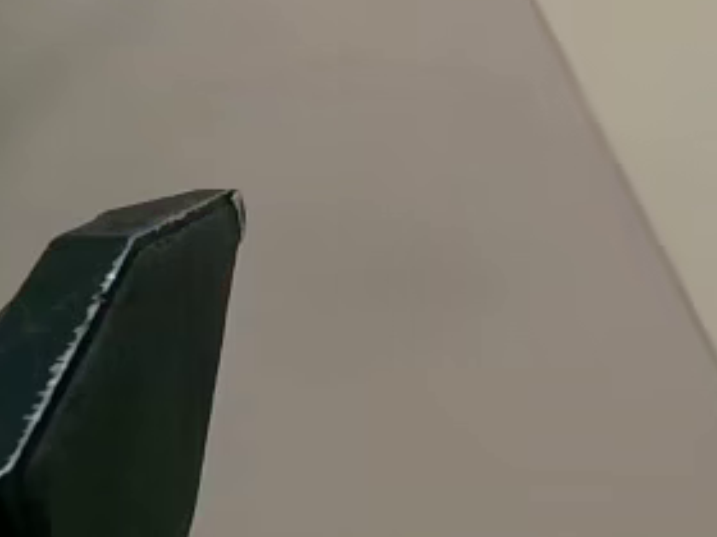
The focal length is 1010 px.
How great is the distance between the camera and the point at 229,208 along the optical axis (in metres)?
0.104

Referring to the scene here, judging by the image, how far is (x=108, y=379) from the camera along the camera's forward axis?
0.071 metres

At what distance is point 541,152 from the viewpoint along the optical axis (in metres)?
0.422

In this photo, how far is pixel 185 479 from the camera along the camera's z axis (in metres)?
0.087

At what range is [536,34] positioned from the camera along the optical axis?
1.595ft

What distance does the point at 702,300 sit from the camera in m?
0.383

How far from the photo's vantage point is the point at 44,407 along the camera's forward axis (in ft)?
0.213

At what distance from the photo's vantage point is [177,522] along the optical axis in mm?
85

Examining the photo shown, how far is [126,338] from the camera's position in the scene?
2.93 inches
